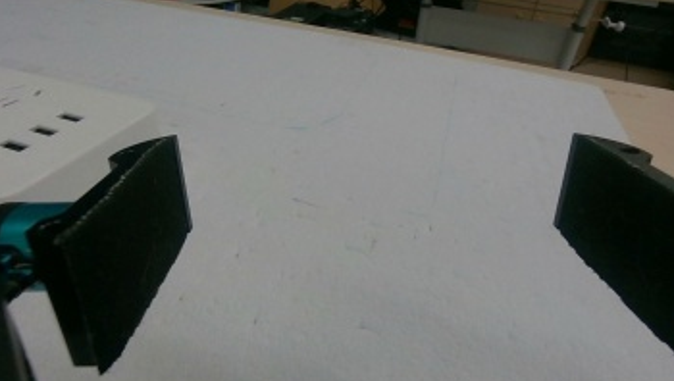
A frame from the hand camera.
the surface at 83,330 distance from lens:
6.2 centimeters
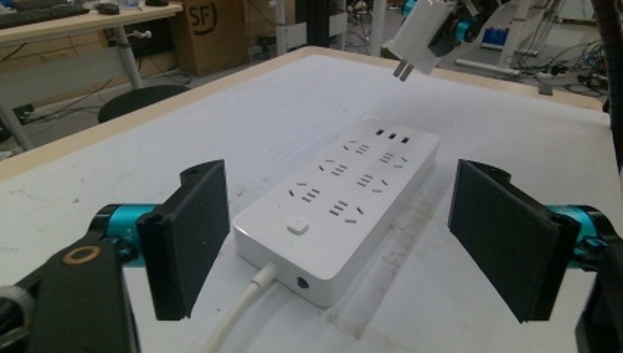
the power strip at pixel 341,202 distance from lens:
24.5 centimeters
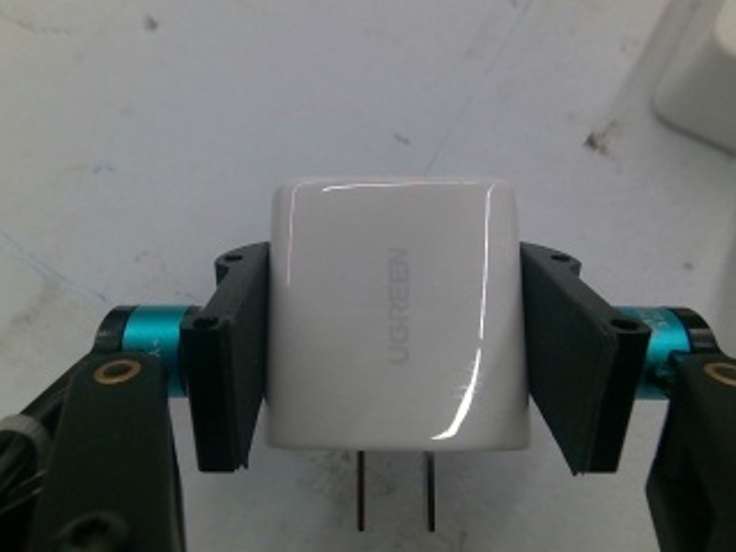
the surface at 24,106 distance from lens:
16.8 centimeters
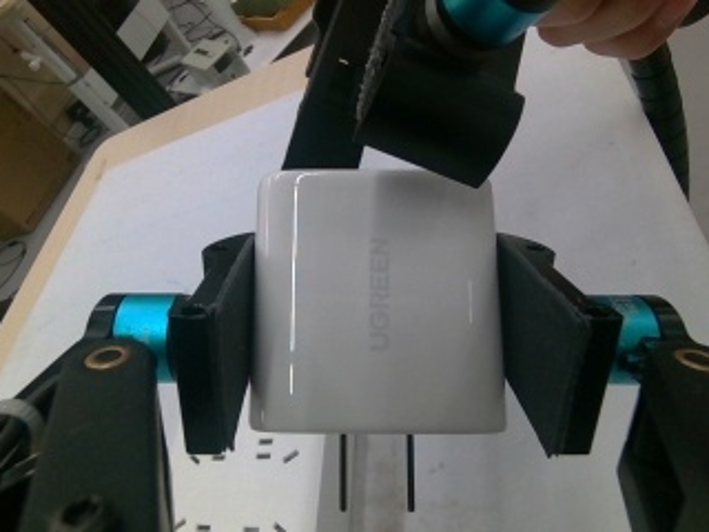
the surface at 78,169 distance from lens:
242.9 centimeters
